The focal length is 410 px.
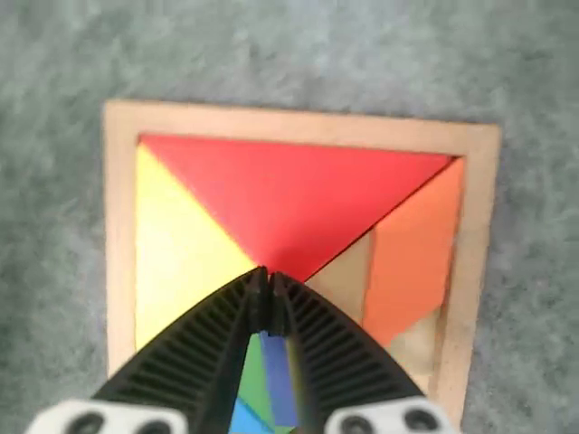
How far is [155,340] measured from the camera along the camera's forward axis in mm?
92

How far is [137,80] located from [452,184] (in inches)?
4.19

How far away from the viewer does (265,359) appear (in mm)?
137

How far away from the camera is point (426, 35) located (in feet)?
0.429

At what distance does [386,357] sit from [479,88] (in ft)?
0.305

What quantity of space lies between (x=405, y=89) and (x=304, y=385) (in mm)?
96

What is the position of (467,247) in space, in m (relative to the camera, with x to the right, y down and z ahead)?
(0.058, 0.011, 0.132)

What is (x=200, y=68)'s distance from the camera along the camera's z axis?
0.438 ft

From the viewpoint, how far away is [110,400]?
0.076 m

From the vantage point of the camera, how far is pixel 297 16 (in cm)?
13.0

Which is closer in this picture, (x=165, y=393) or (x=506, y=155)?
(x=165, y=393)

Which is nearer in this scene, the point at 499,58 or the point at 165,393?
the point at 165,393

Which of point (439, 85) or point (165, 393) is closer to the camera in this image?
point (165, 393)

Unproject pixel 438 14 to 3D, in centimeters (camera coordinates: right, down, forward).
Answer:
(4.8, -6.2, 13.0)

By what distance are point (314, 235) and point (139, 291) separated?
6.2cm

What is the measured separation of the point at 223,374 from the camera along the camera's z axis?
0.089 metres

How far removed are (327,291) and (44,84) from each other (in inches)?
4.54

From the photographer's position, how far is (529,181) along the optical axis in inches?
5.42

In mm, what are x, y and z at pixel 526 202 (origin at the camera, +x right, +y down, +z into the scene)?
(81, -3, 139)

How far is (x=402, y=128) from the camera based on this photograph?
0.127m
